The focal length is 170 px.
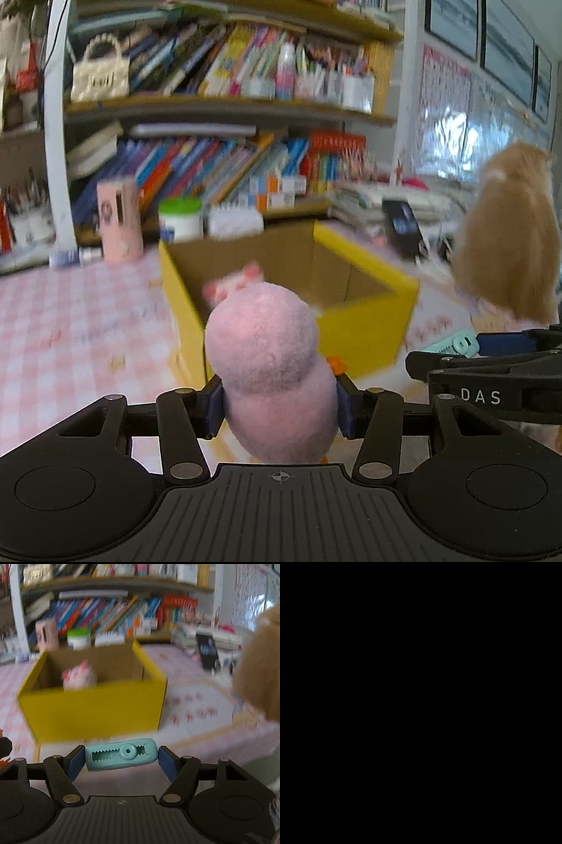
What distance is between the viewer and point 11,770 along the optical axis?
0.214 feet

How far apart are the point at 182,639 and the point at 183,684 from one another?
27.7cm

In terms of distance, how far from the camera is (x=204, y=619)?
83.1 cm

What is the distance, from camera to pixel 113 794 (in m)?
0.265

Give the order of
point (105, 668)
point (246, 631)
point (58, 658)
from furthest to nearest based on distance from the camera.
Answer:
1. point (246, 631)
2. point (105, 668)
3. point (58, 658)

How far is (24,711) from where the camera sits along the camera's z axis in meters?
0.230

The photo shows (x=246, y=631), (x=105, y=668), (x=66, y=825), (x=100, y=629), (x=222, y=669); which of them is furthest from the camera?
(x=246, y=631)

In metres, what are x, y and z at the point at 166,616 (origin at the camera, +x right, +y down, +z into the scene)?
(0.152, -0.471, 0.829)

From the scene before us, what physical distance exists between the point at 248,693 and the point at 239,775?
0.461 meters

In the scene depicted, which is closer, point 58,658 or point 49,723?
point 49,723

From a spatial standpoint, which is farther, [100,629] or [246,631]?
[246,631]

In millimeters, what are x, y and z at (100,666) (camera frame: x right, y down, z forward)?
(-106, -102, 445)

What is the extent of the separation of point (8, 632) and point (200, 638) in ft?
3.126

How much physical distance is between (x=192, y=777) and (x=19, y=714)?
423mm

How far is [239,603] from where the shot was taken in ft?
3.516

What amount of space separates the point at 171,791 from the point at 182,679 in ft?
1.634

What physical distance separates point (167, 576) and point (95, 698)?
0.690 metres

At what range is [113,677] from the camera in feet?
1.575

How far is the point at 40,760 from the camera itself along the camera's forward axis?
0.259 metres

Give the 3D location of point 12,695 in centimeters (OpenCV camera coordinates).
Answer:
(-37.7, -2.7, 40.7)

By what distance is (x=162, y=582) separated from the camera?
647 mm

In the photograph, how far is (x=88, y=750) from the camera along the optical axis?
4.91 inches

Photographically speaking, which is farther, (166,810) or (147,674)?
(147,674)
